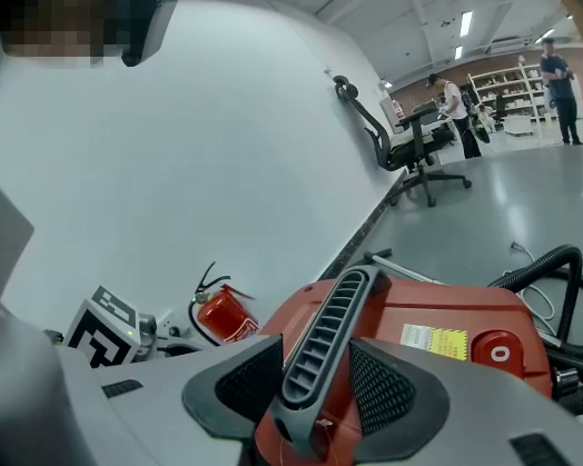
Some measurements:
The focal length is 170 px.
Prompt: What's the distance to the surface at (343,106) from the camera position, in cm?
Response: 119.1

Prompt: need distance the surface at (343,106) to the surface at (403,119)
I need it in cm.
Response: 54.8

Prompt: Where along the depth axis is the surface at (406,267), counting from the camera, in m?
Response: 0.661

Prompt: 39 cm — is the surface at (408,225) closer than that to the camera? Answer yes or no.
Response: no

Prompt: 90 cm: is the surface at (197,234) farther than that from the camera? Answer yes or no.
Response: no

